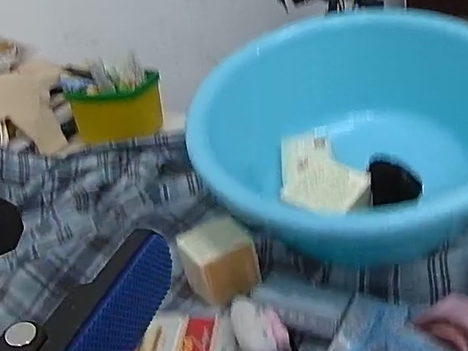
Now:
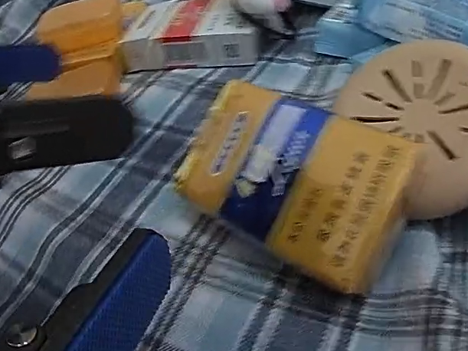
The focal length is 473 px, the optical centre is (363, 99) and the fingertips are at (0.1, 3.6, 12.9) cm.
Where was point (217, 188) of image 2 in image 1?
out of view
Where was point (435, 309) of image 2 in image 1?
out of view
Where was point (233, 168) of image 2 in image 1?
out of view
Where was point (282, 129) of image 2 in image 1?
out of view
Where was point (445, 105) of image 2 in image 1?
out of view
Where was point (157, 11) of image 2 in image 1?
[165, 329]
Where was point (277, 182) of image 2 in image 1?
out of view
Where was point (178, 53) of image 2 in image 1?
out of view
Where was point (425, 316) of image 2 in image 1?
out of view
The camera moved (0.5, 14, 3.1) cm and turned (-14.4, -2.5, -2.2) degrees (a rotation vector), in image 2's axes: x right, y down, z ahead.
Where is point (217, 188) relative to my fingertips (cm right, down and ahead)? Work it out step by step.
Same point in image 1: out of view, so can't triangulate
Depth ~ 16.6 cm
Right of the camera ~ -5.4 cm
Down from the camera ~ 3.3 cm
From the fingertips = (right, down, depth) - fingertips = (-5.4, 3.3, 16.6) - (0.1, 3.6, 12.9) = (-5.5, -0.3, 3.7) cm
Between the fingers? no
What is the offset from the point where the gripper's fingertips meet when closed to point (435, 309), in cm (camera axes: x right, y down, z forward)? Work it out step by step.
Same point in image 1: out of view, so can't triangulate
Depth ~ 13.1 cm
Right of the camera ~ 2.2 cm
Down from the camera ~ 6.3 cm
From the fingertips = (right, down, depth) - fingertips = (2.2, 6.3, 13.1) - (0.1, 3.6, 12.9) = (2.1, 2.7, 0.2) cm
Between the fingers? no
